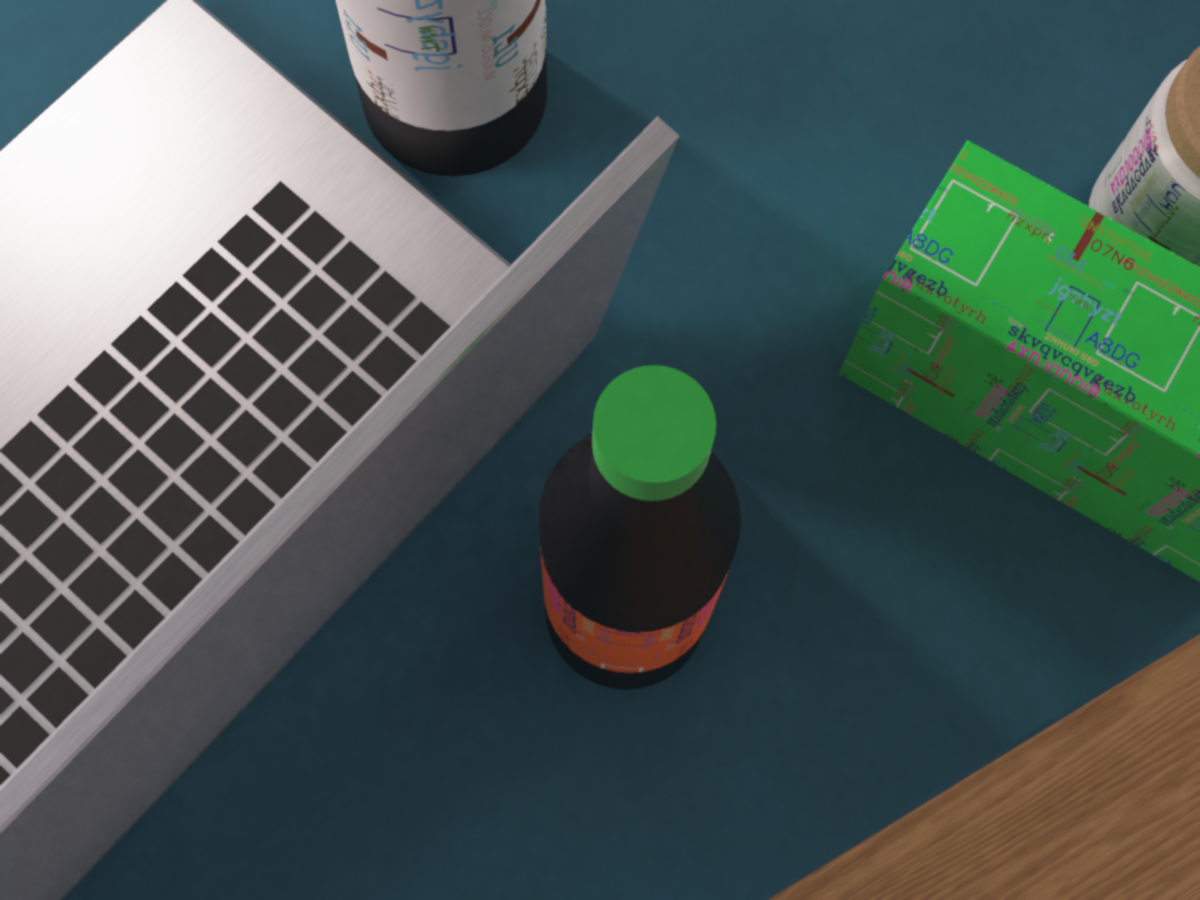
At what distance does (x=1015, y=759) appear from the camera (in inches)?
59.49

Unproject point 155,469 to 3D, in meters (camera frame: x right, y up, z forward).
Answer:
(-0.166, -0.007, 0.635)

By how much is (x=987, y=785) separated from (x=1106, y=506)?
0.930m

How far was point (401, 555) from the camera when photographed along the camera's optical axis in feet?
2.102

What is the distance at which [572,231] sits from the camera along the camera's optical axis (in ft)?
1.473

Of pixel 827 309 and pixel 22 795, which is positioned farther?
pixel 827 309

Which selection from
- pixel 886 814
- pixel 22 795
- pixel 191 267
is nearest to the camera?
pixel 22 795

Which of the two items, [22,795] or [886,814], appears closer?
[22,795]

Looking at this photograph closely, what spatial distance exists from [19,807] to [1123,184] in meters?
0.447

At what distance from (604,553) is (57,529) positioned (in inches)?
10.01

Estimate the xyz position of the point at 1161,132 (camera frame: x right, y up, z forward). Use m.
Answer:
(0.199, 0.112, 0.602)

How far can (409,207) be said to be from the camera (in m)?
0.669

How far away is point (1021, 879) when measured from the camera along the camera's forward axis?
148.1 cm

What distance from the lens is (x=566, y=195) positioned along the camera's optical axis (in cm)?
68.4

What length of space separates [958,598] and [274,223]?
30.0 cm

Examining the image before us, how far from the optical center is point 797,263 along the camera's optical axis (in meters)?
0.677

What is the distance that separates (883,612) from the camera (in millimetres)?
637
